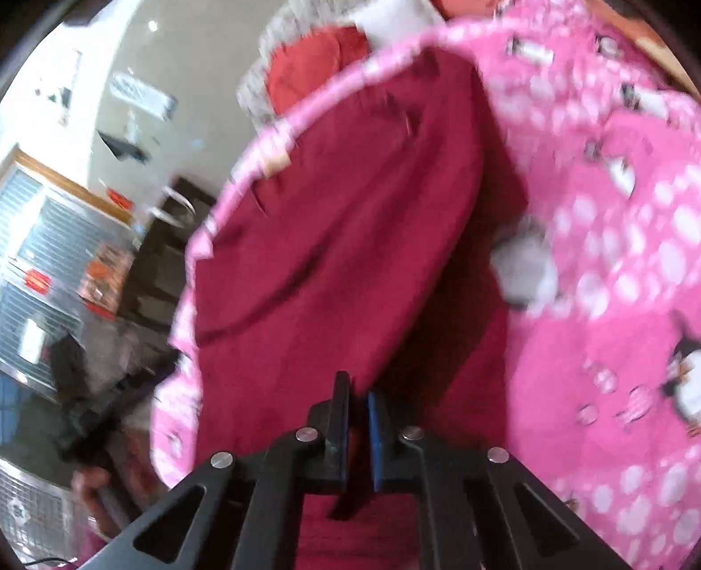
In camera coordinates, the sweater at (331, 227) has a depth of 20.0cm.
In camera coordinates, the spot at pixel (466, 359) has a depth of 11.3cm.
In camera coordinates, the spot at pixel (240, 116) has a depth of 118.9cm.
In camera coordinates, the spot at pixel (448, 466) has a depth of 5.8cm.
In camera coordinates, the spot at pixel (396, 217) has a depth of 14.4cm.
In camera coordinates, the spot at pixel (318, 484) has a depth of 6.0cm.
